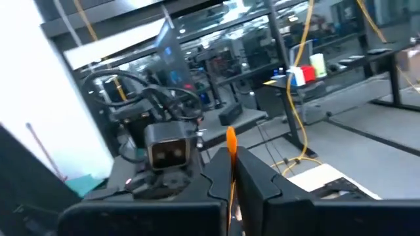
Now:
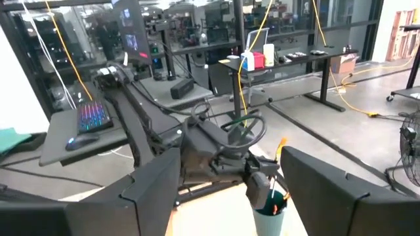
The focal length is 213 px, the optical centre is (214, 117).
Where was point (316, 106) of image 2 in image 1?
[391, 112]
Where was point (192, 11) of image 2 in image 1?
[230, 45]
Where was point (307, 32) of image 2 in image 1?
[356, 35]
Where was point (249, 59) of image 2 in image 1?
[296, 75]
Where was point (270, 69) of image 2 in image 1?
[322, 80]
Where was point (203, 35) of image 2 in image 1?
[243, 64]
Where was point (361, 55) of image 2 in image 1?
out of view
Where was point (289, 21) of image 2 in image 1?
[331, 31]
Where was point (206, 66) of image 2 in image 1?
[251, 93]
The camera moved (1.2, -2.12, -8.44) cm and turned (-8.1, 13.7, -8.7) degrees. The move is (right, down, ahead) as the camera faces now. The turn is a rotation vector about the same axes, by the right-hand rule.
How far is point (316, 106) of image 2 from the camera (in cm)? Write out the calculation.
In image 1: (391, 112)
Lens distortion: small
Without the rotation = (391, 112) rotated by (8.1, -13.7, 8.7) degrees = (320, 104)
Parallax in x = 320 − 316 = 4 px, too small to triangulate
Depth ≈ 312.1 cm
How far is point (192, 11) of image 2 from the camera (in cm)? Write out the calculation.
In image 1: (230, 45)
Lens distortion: small
Without the rotation = (230, 45) rotated by (8.1, -13.7, 8.7) degrees = (192, 9)
Parallax in y = 9 − 11 = -2 px, too small to triangulate
Depth ≈ 351.8 cm
